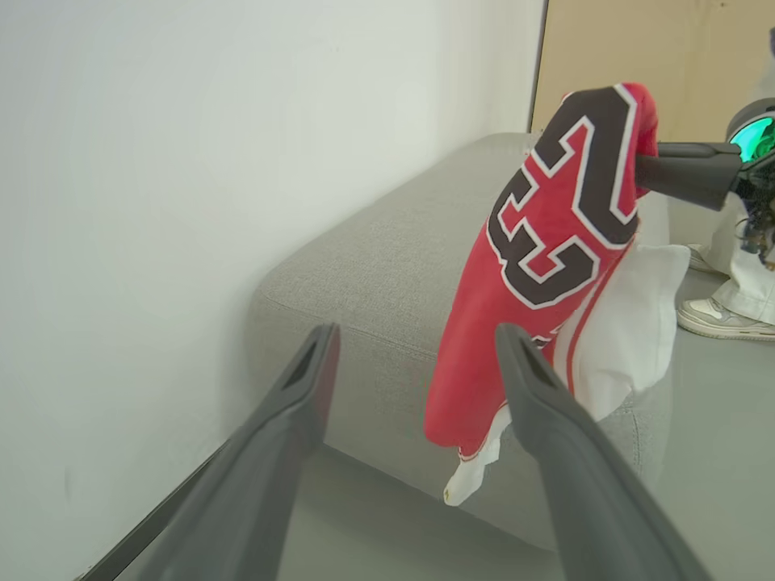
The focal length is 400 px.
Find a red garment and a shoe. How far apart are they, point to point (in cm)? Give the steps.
Red garment: pixel (557, 235), depth: about 17.8 cm
Shoe: pixel (707, 319), depth: about 95.6 cm
Offset in the image plane: about 64.5 cm
Depth offset = 95.6 - 17.8 = 77.8 cm
Straight-line distance = sqrt(offset in the image plane^2 + depth offset^2) = sqrt(64.5^2 + 77.8^2) = 101.1 cm
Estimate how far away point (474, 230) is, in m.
0.582
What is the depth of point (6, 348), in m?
0.362
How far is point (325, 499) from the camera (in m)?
0.624
